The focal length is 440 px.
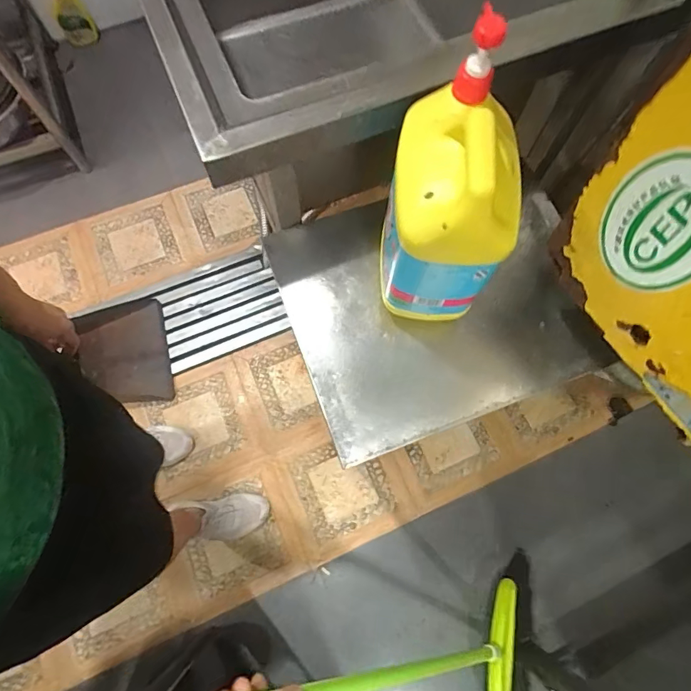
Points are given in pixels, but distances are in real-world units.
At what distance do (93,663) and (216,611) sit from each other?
279mm

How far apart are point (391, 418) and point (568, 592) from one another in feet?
2.633

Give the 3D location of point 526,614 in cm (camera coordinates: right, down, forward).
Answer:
(41.3, 61.2, 101.8)

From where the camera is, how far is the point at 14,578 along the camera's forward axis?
36.8cm

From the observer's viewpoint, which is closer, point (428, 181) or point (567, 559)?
point (428, 181)

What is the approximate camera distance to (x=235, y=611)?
1039 mm

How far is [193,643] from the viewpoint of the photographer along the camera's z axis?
1.023 metres

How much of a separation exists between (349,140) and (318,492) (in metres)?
0.857

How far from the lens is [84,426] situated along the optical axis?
74.5 centimetres

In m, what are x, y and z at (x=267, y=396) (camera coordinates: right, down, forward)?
(-0.212, 0.138, 1.200)

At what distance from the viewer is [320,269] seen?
700 mm

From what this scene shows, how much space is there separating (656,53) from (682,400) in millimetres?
536

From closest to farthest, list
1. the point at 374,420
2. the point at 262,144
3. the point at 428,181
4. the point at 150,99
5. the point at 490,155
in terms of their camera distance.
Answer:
1. the point at 490,155
2. the point at 428,181
3. the point at 262,144
4. the point at 374,420
5. the point at 150,99

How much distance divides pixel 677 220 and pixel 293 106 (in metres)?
0.427

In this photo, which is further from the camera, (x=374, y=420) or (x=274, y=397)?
(x=274, y=397)

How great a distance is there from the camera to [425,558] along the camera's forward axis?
1.087 m

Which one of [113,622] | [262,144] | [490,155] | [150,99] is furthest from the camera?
[150,99]

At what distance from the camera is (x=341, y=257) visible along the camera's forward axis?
2.314 feet

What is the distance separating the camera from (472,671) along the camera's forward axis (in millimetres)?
985

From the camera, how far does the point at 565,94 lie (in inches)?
25.91

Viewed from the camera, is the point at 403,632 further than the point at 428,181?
Yes

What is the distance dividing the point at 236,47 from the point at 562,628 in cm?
151.4

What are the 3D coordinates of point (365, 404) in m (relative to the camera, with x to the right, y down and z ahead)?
(0.028, 0.083, 0.626)
